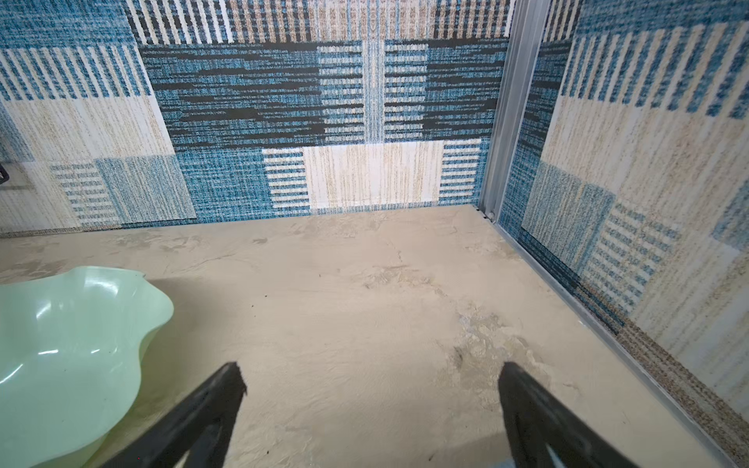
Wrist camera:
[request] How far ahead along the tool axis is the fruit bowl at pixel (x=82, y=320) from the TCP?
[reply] 124 millimeters.
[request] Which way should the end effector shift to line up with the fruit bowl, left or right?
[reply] Left.
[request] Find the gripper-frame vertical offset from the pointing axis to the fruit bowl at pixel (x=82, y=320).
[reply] Down 92 millimeters.
